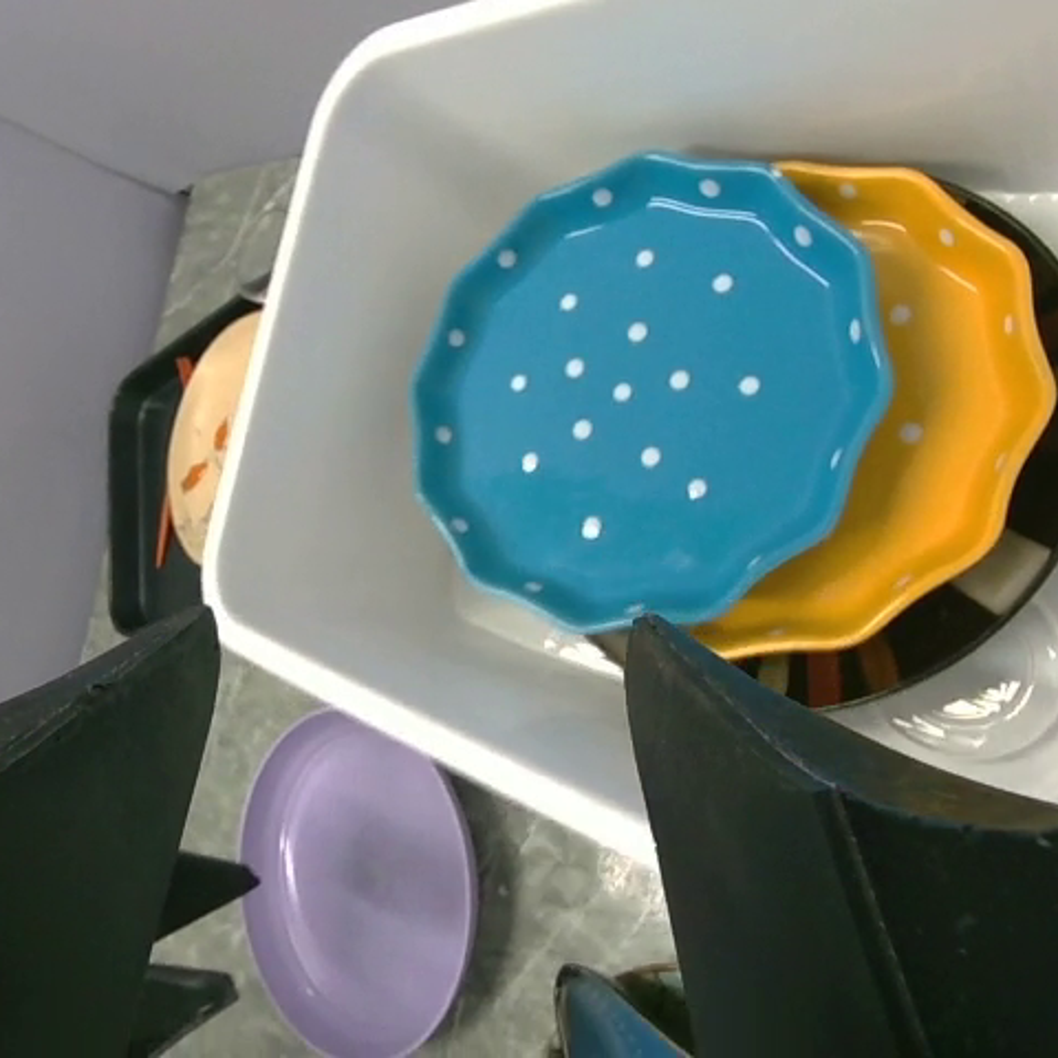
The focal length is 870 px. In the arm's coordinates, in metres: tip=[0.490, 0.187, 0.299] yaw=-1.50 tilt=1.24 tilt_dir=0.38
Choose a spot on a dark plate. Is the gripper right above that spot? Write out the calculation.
Dark plate: at (1030, 554)
Going straight down, the gripper lands at: (846, 690)
Gap right in the image ≈ 0.061 m
Gap up in the image ≈ 0.041 m
Image right, in the arm's axes = (cos(yaw), sin(yaw)) = (cos(-1.50), sin(-1.50)) = (0.071, -0.997)
Image up, in the arm's axes = (-sin(yaw), cos(yaw)) = (0.997, 0.071)
Move = gap right × image right + gap up × image up = 0.061 × (0.071, -0.997) + 0.041 × (0.997, 0.071) = (0.045, -0.058) m
New position = tip + move = (0.490, 0.187) + (0.045, -0.058) = (0.535, 0.129) m
Distance to move = √(0.045² + (-0.058)²) = 0.073 m
Lined up (within 0.02 m)? 0.073 ≥ 0.02, so no
